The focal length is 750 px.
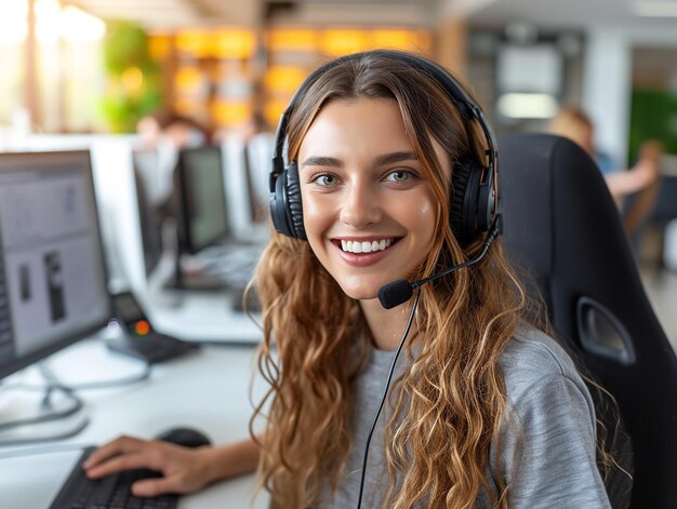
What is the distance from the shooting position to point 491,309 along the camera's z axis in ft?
3.00

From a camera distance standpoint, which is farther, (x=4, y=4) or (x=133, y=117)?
(x=133, y=117)

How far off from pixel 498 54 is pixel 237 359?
788 centimetres

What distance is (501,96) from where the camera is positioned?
9008 mm

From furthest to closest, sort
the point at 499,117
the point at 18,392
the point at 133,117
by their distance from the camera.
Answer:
the point at 499,117 → the point at 133,117 → the point at 18,392

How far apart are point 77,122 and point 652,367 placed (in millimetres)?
7505

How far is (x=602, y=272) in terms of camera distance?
1022 mm

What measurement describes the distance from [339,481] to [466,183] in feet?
1.51

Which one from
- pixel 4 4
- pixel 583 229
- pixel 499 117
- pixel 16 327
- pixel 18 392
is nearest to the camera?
pixel 583 229

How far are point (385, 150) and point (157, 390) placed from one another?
0.85 metres

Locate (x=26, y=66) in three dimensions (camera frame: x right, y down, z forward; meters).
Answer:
(-2.40, -1.45, 5.81)

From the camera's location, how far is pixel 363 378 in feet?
3.56

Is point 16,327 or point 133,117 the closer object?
point 16,327

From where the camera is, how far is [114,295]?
5.92ft

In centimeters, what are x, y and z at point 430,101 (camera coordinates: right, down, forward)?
(11, -18, 89)

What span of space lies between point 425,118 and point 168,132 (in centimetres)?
474

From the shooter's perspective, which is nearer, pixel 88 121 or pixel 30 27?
pixel 30 27

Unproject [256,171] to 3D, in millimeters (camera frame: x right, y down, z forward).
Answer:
(-418, -426, 3861)

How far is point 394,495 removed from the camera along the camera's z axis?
0.96m

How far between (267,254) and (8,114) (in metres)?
4.90

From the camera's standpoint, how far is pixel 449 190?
92cm

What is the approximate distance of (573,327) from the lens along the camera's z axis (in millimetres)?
1088

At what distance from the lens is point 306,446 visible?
1.11 meters
